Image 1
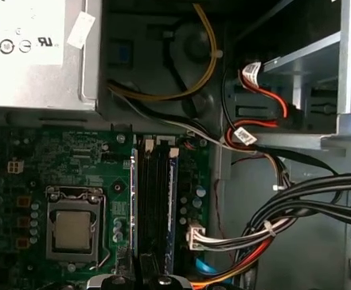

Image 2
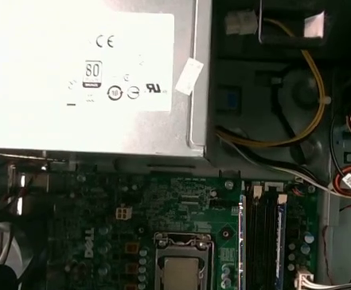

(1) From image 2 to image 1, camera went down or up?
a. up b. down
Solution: b
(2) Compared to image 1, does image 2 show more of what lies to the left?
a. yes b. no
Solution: a
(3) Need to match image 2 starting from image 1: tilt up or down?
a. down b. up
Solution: b
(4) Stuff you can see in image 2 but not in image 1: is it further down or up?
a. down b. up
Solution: b
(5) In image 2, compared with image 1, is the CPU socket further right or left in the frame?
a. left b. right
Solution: b
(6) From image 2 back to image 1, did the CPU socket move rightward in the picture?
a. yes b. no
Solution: b
